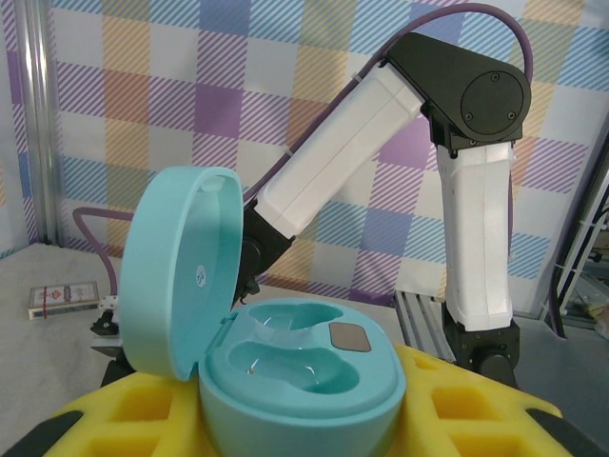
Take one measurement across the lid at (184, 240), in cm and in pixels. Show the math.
Actual span ≈ 3.5 cm
Edges: (162, 375), (196, 167)
Apparent span = √((196 − 162)² + (375 − 167)²) = 211 px
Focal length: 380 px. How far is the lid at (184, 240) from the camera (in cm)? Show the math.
Depth = focal length × actual span / apparent span = 380 × 3.5 / 211 = 6.3 cm
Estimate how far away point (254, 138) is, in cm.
70.2
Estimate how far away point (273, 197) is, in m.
0.356
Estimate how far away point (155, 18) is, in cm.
64.9
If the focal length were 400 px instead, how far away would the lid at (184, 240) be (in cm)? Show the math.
Depth = focal length × actual span / apparent span = 400 × 3.5 / 211 = 6.6 cm
